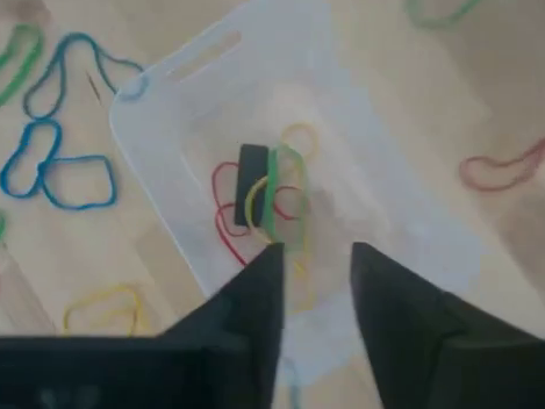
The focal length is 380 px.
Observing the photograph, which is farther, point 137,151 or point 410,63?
point 137,151

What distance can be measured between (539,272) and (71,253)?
358mm

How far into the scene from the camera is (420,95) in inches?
10.88

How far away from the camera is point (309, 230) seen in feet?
0.932

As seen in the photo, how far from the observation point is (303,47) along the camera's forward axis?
0.286m

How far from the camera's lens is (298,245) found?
28.5 cm

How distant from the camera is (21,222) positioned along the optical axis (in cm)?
31.1

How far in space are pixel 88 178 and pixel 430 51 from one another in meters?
0.283

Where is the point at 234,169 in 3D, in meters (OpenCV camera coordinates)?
(-0.029, -0.027, 0.289)

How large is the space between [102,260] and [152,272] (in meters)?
0.043

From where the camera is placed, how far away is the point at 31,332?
31.0 cm

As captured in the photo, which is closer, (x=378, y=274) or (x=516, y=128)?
(x=378, y=274)

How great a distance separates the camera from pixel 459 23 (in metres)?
0.273

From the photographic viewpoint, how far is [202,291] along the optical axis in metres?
0.294

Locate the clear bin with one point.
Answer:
(195, 64)

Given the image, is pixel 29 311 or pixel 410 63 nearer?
pixel 410 63

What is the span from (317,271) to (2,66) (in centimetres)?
30.8

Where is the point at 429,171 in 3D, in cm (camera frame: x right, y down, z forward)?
(11.6, -2.4, 27.5)
